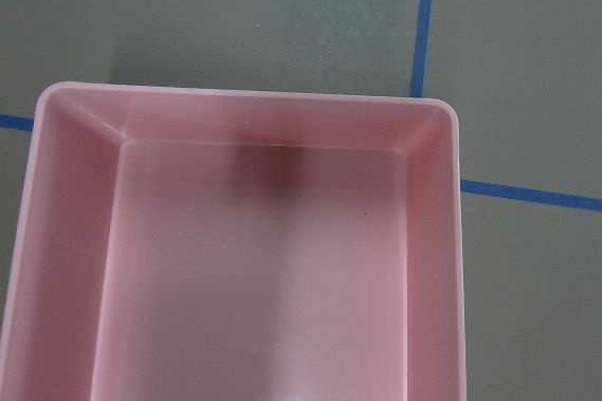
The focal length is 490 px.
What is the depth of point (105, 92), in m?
0.292
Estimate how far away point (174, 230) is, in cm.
36.6
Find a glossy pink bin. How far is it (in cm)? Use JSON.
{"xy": [224, 244], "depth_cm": 36.7}
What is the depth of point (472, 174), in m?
0.395
